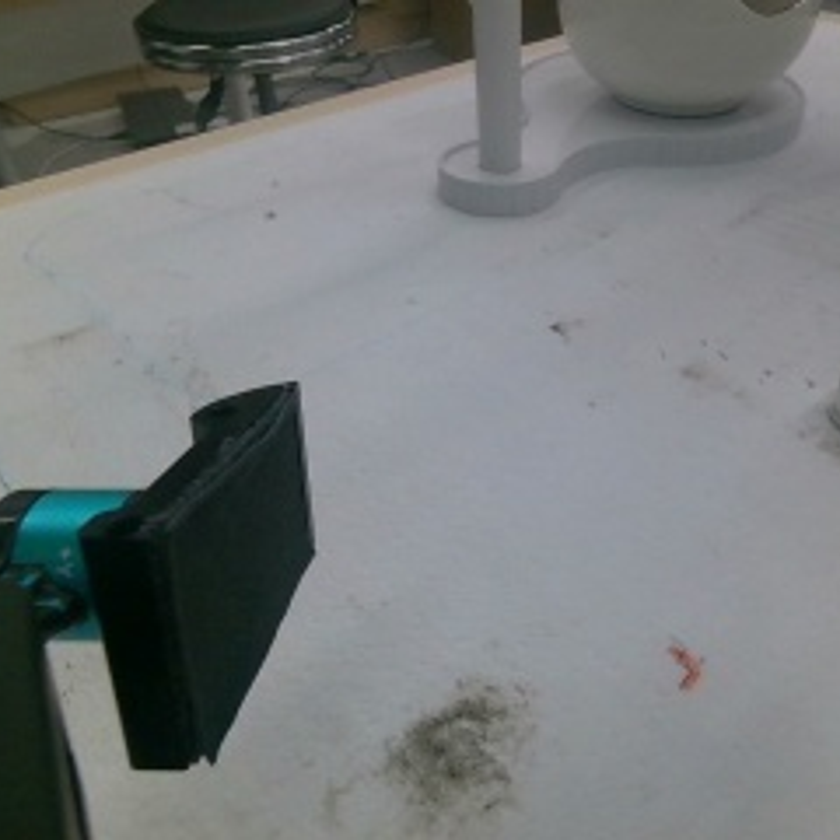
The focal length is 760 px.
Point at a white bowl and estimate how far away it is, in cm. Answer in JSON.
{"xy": [680, 57], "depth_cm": 36.4}
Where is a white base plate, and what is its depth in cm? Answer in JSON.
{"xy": [586, 134], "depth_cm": 38.1}
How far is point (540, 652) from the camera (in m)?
0.176
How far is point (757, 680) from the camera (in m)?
0.171
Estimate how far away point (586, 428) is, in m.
0.235
